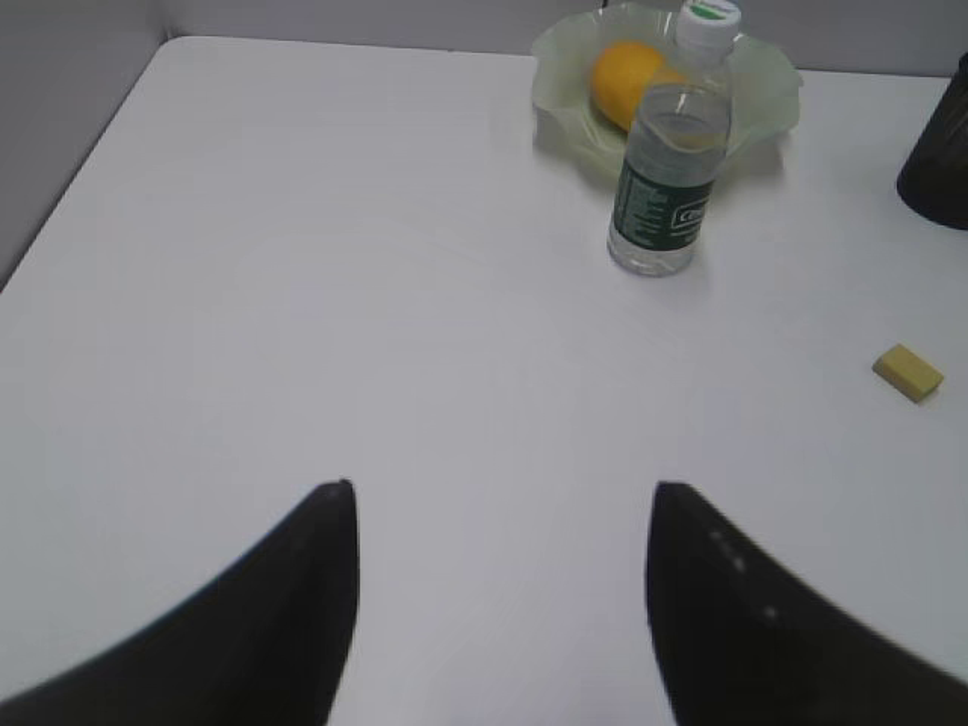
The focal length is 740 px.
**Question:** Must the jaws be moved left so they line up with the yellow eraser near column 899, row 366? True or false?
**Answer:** false

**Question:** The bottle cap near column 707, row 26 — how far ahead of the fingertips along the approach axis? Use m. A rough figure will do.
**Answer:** approximately 0.32 m

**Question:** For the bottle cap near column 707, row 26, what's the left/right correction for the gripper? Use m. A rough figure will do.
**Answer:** right 0.11 m

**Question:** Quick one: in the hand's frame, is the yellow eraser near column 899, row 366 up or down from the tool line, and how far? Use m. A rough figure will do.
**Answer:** down 0.10 m

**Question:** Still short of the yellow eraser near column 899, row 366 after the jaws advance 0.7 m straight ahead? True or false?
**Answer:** false

